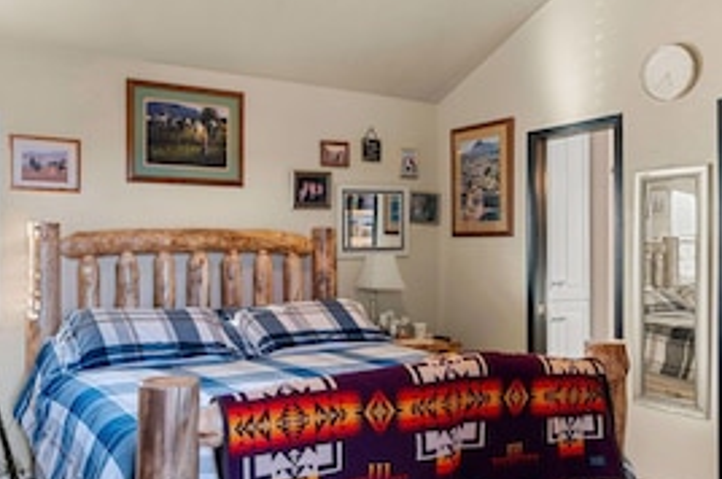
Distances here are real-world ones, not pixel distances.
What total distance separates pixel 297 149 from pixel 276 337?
1480 mm

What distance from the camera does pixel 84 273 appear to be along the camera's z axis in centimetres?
395

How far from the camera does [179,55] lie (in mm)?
4265

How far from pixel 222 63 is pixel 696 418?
11.2 feet

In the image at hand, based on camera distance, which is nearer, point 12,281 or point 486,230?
point 12,281

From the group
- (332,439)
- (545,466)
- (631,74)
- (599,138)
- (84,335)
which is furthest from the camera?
(599,138)

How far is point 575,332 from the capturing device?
4938 mm

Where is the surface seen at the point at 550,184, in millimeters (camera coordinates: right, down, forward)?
(1256, -367, 4903)

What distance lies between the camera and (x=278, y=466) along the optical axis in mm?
2029

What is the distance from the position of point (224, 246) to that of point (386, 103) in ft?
5.60

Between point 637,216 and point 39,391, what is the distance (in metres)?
3.38

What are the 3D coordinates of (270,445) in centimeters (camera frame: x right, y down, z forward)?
(-27, 59, 203)

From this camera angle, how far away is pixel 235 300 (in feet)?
14.5

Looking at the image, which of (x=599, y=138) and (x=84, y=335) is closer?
(x=84, y=335)

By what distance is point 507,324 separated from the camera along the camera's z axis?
16.3 feet

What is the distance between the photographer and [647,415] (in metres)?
4.24

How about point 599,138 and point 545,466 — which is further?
point 599,138

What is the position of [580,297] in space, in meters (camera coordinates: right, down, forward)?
(1.46, 0.39, 4.92)

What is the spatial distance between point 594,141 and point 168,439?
4.03 metres

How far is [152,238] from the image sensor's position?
416 cm

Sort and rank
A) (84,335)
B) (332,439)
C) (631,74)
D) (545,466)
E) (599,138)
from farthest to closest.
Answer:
(599,138) > (631,74) > (84,335) > (545,466) > (332,439)

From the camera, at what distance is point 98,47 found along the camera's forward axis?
4037mm

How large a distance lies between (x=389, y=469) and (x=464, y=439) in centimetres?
32
